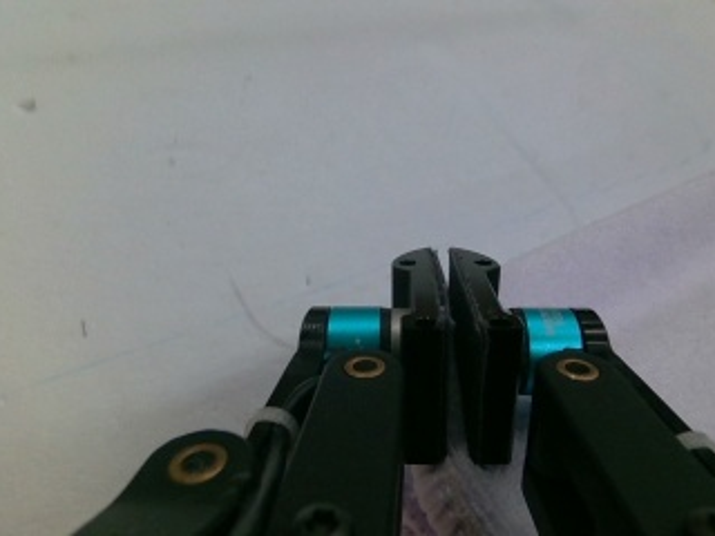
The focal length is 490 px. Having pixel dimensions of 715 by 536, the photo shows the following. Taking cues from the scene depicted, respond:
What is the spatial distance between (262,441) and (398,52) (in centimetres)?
24.1

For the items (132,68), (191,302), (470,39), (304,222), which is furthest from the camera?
(470,39)

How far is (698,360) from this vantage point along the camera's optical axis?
0.169m

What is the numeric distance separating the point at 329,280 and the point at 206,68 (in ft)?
0.407

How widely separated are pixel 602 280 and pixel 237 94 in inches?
6.72

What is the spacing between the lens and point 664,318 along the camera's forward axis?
178 mm

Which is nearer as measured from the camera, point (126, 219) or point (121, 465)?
point (121, 465)

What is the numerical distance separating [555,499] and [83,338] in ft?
0.422

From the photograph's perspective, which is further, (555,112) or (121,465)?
(555,112)

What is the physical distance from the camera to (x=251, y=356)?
0.146 metres

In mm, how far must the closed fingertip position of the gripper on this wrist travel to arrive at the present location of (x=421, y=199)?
90

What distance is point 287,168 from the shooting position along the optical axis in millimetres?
193

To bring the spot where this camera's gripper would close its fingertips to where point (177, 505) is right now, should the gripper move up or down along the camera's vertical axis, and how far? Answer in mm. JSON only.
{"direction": "down", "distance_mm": 17}

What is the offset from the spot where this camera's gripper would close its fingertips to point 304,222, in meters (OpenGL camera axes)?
(-0.037, 0.024, -0.066)

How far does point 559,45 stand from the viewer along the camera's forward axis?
0.297 m

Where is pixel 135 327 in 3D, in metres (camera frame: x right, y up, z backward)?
(-0.064, -0.017, -0.145)

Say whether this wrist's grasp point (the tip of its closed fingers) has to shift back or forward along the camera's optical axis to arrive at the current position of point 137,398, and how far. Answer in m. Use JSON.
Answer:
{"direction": "forward", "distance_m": 0.021}

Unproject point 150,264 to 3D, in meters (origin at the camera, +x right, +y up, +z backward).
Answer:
(-0.065, 0.001, -0.158)

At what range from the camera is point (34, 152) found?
0.178 m

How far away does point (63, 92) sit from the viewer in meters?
0.198

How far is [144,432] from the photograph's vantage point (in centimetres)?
12.9

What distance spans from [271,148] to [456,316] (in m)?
0.130

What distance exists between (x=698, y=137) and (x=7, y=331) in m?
0.329

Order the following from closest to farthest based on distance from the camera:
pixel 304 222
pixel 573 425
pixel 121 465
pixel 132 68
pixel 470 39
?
pixel 573 425 → pixel 121 465 → pixel 304 222 → pixel 132 68 → pixel 470 39

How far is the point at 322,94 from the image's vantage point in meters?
0.225

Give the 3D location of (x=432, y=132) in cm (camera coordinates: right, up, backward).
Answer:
(3.5, 6.2, -22.2)

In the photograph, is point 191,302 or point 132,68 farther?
point 132,68
